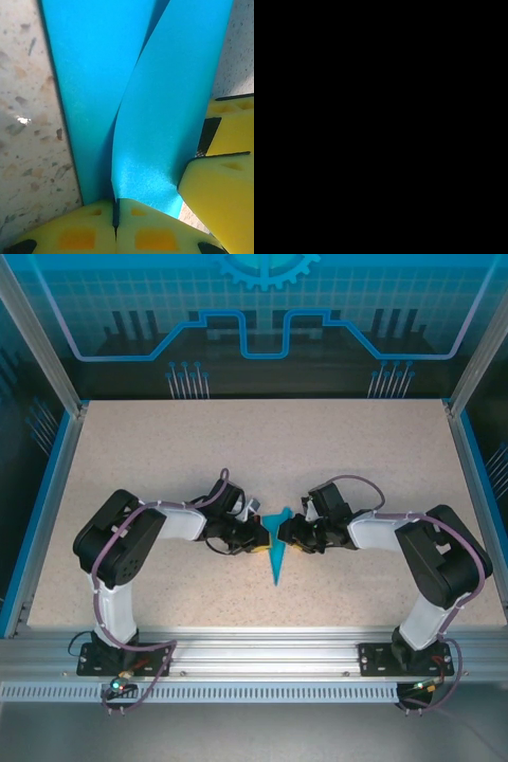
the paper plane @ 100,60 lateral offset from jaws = left by 0.4 cm
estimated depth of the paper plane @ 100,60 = 6.3 cm
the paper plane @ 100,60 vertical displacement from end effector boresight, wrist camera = up by 5.7 cm
